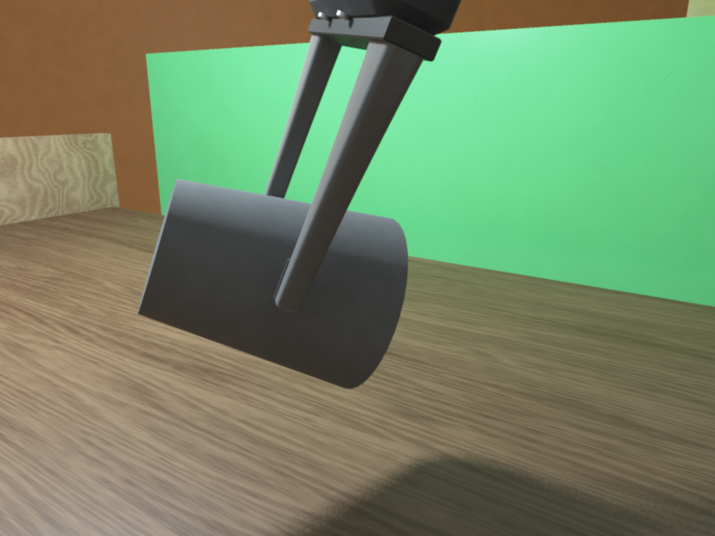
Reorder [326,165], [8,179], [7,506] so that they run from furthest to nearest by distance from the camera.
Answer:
[8,179]
[7,506]
[326,165]

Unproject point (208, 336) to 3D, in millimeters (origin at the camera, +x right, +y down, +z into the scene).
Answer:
(-55, 25, 205)

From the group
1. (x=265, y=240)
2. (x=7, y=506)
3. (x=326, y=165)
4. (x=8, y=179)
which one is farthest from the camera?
(x=8, y=179)

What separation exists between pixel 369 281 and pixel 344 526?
0.348 ft

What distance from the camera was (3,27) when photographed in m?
2.082

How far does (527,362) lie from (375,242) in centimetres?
21.2

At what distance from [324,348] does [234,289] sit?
39mm

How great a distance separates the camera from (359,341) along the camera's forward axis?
7.98 inches

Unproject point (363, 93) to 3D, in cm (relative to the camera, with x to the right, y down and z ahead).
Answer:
(0.2, -4.7, 14.9)

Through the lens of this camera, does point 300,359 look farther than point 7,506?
No

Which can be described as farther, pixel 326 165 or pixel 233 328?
pixel 233 328

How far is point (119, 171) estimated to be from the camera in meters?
2.307

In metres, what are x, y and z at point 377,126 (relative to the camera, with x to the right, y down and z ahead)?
(0.006, -0.039, 0.151)

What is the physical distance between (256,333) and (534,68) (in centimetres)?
53.9

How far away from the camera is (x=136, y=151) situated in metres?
2.299

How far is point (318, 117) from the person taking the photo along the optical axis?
79.1cm

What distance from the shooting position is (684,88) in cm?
54.6

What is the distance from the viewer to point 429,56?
0.468ft

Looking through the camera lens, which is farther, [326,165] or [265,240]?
[265,240]

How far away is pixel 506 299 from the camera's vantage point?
495 millimetres

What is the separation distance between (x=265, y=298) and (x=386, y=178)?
58.1 cm

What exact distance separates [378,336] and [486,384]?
16.6 cm

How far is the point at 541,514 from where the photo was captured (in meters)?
0.236
